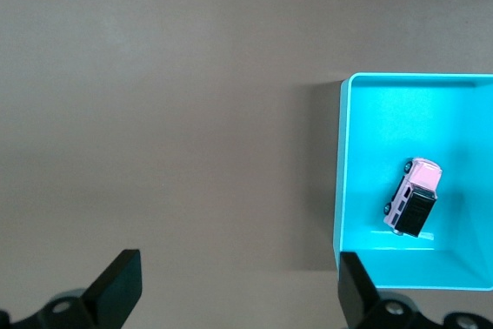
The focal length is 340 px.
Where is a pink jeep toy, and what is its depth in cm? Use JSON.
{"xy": [407, 211], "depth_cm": 50.1}
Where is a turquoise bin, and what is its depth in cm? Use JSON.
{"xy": [459, 121], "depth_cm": 53.4}
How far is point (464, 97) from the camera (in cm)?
52.8
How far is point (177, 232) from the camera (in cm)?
57.8
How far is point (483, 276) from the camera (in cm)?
48.6
